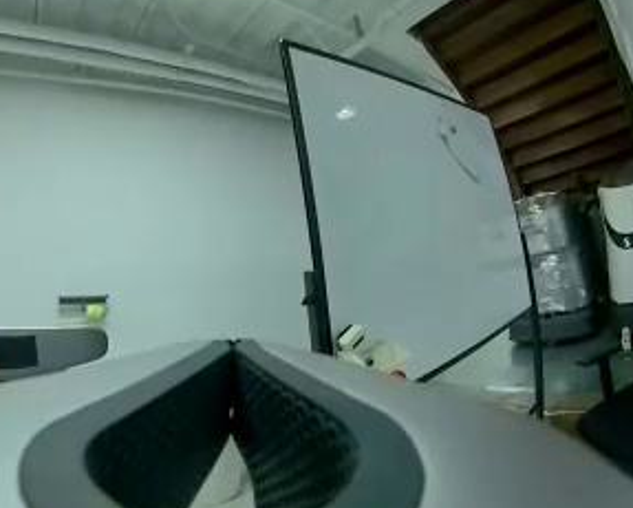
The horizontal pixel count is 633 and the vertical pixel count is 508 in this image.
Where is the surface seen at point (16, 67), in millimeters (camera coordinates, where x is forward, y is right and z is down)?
(1350, -1895, -1141)

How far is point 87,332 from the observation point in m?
0.176

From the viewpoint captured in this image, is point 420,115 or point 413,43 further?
point 413,43

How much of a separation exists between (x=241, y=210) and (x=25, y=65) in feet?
6.259

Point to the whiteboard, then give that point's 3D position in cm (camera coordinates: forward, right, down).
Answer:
(420, 213), at (95.0, 29.3, -10.8)

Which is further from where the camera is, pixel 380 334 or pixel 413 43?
pixel 413 43

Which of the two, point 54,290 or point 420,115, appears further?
point 54,290

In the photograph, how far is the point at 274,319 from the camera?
2596mm

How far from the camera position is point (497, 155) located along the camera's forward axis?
4.625ft

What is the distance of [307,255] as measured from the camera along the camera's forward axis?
9.526ft

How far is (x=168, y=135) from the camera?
2161 mm

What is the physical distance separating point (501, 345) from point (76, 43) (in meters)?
3.687

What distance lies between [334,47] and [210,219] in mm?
1704

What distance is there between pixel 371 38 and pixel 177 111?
5.054 feet

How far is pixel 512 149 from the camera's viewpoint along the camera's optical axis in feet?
9.710

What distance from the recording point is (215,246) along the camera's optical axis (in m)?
2.323

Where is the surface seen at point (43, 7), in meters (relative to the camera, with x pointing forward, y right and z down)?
(1.244, -1.658, -1.498)

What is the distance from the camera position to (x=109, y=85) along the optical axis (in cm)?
180.6
